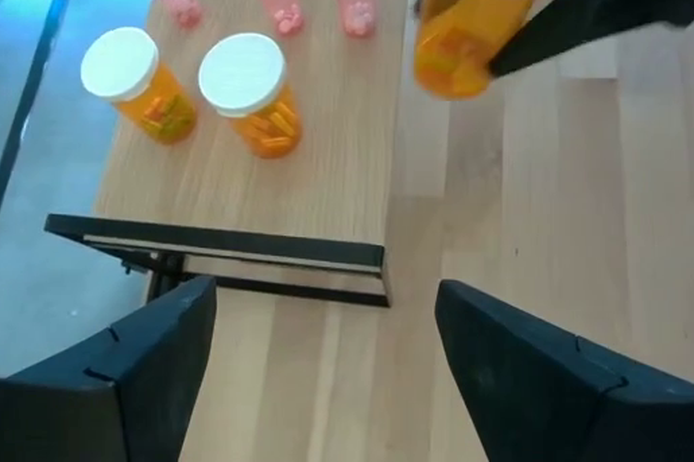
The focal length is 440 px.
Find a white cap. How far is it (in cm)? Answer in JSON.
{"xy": [244, 69], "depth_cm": 23.0}
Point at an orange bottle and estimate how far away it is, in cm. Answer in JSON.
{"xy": [475, 10], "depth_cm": 16.4}
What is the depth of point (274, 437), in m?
0.364
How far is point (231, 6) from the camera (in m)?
0.336
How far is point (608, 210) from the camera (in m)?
0.358
